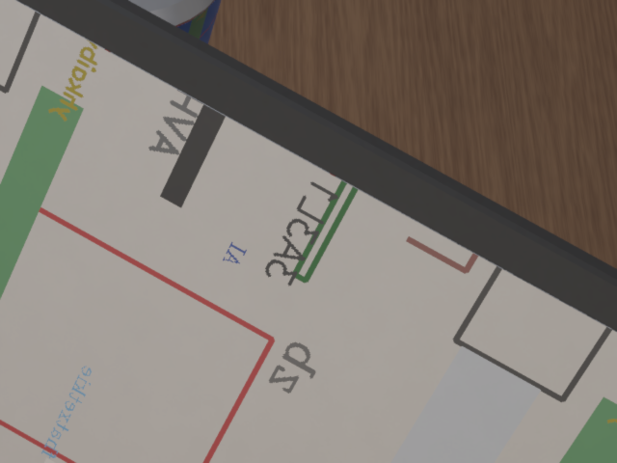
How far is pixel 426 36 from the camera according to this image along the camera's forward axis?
549mm

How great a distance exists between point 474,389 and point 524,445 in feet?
0.051

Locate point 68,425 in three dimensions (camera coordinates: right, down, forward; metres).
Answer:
(-0.053, 0.043, 0.302)

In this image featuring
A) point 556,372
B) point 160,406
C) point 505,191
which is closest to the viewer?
point 556,372

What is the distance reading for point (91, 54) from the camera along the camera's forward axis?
10.75 inches

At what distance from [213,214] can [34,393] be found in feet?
0.200

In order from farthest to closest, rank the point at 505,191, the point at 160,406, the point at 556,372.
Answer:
the point at 505,191
the point at 160,406
the point at 556,372

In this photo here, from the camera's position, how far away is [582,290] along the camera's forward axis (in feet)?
0.875

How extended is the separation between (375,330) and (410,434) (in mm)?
24

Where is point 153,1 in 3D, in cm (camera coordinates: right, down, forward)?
(-4.3, -6.3, 37.7)

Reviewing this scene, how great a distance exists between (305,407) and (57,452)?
59mm

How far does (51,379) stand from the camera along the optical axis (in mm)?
299

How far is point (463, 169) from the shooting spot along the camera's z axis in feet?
1.697

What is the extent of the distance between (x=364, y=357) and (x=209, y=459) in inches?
1.71

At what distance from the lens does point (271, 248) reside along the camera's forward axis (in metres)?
0.278

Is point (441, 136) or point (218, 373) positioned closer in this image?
point (218, 373)

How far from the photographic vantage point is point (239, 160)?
10.76 inches

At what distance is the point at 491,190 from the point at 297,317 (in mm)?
247

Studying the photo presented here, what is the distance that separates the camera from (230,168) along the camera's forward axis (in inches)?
10.80

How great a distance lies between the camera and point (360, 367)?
28.2 cm

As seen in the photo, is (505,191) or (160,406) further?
(505,191)

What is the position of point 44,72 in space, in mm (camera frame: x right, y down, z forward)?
(-53, -32, 277)
